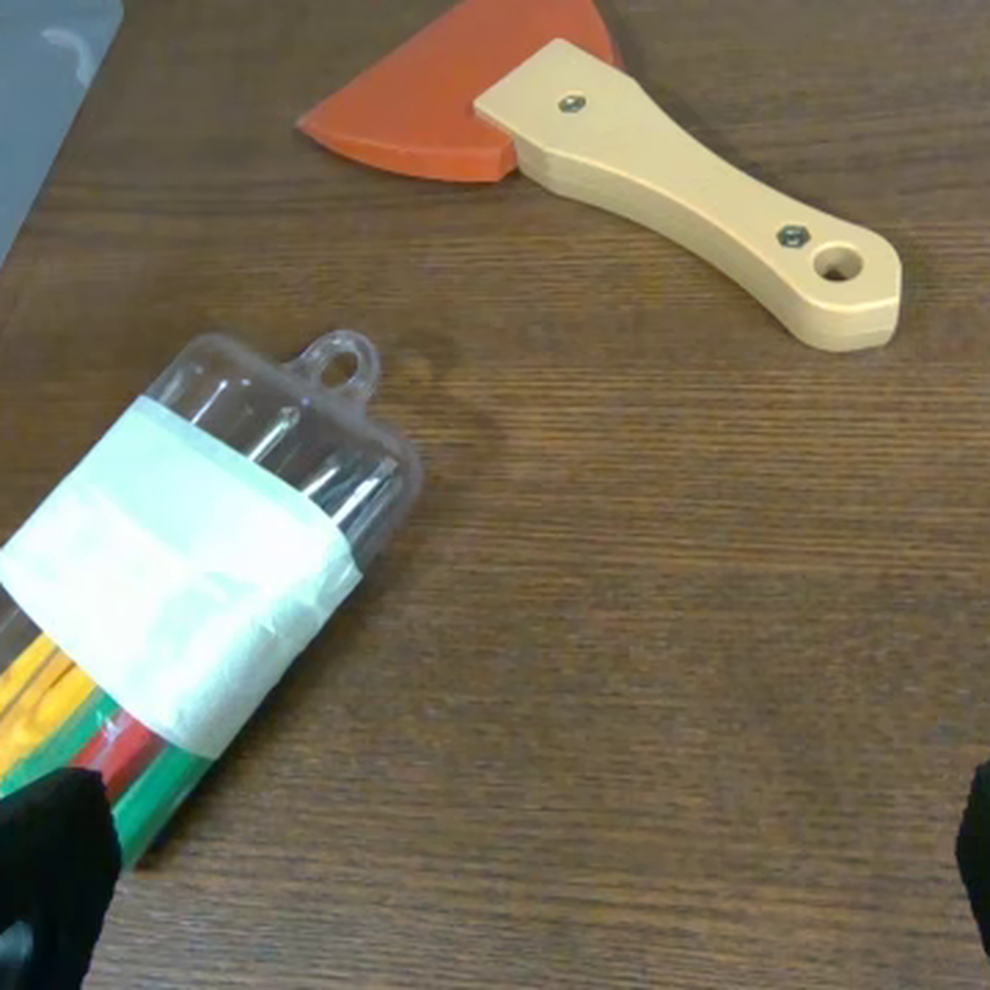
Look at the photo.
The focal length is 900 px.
In the image from the wrist camera, what shift lines the gripper up on the wooden handle at pixel (611,155)? Roughly is fine. 2 centimetres right and 5 centimetres up
how far ahead along the gripper direction is the container at pixel (105,658)
Roughly is fine. roughly 7 centimetres
Should the jaws be shifted right to match up with the container at pixel (105,658)? no
How far in the gripper's pointing direction does the wooden handle at pixel (611,155) lie beyond the fingertips? Roughly is fine. roughly 17 centimetres
